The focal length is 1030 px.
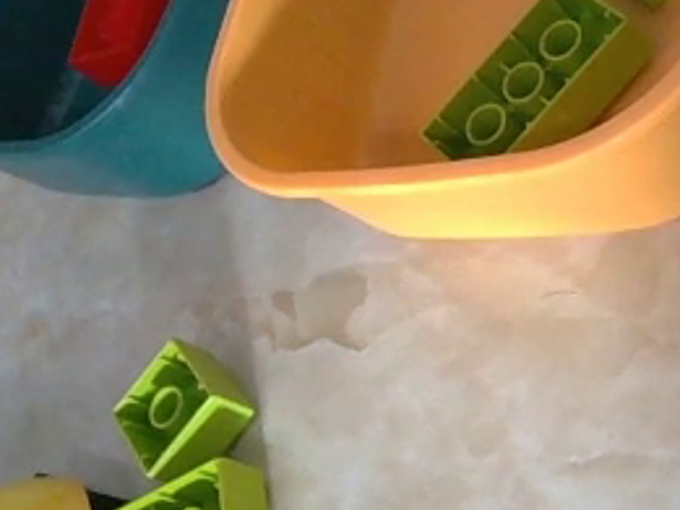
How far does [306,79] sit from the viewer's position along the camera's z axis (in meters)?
0.33

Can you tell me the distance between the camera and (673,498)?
241mm

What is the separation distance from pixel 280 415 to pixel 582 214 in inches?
4.85

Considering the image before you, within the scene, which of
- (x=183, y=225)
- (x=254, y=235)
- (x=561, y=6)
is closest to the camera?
(x=561, y=6)

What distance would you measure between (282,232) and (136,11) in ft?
0.34

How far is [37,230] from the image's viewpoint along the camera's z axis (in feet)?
1.50

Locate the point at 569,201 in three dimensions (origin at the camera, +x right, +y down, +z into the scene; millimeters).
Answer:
(55, -13, 244)

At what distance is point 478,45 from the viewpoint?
33.2cm

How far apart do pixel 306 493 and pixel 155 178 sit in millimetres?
131

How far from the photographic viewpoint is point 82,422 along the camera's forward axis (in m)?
0.39

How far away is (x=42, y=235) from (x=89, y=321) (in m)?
0.06

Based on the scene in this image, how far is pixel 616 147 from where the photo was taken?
212 millimetres

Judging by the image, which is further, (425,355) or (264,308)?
(264,308)

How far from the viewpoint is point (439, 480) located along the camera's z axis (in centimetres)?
28.4

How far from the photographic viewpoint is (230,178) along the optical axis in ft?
1.28

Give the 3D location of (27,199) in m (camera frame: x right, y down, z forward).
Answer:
(-0.138, -0.026, 0.470)

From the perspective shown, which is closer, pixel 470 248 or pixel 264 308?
pixel 470 248

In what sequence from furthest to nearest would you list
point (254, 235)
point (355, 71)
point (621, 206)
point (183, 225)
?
point (183, 225), point (254, 235), point (355, 71), point (621, 206)

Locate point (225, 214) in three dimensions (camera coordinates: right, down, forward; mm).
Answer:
(-41, -15, 383)

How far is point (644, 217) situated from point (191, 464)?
0.16 metres

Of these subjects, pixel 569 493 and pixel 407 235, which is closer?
pixel 569 493

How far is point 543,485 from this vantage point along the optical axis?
0.26m
